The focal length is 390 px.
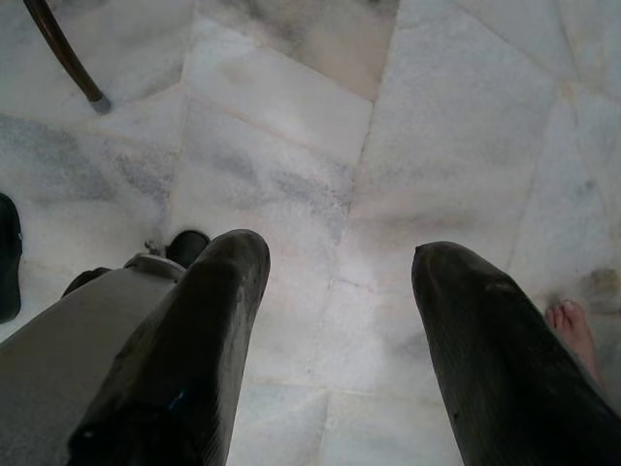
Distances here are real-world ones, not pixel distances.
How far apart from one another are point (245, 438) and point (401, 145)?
0.562 meters

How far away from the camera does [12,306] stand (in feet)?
1.921

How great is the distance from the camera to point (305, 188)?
0.643 metres

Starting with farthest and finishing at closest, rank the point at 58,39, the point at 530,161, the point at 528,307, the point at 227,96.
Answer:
the point at 530,161, the point at 227,96, the point at 58,39, the point at 528,307

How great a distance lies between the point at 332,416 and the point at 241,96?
0.558 m

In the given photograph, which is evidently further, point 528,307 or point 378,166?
point 378,166

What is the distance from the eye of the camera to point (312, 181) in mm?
644

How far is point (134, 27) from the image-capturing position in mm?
586

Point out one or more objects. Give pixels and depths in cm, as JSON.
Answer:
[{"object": "white marble floor", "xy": [436, 116], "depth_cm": 67.2}]

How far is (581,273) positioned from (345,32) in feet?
2.041

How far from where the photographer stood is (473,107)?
2.238 ft

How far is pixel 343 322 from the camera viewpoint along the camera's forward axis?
67.4cm

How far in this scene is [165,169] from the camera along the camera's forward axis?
1.988 feet

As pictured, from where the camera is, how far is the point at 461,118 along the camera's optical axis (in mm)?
680

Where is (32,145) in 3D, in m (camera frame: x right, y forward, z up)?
(-0.410, 0.577, 0.122)

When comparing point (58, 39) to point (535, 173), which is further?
point (535, 173)

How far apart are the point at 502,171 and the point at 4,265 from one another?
32.16 inches

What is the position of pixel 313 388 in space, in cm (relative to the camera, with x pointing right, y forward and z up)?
(0.5, 67.6, -27.6)
